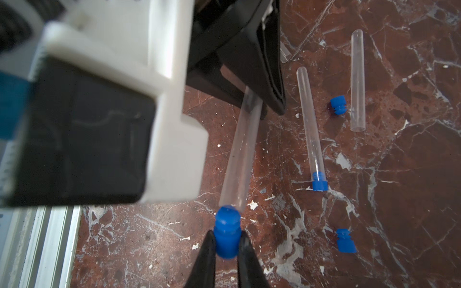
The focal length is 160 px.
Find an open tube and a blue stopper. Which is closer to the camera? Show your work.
Open tube: pixel (358, 79), depth ≈ 22.4 cm
Blue stopper: pixel (226, 237), depth ≈ 8.4 cm
Depths: 8.4 < 22.4
Closer: blue stopper
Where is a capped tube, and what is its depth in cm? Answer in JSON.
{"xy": [309, 119], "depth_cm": 21.1}
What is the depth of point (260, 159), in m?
0.211
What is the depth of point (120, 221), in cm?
20.3
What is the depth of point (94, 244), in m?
0.198
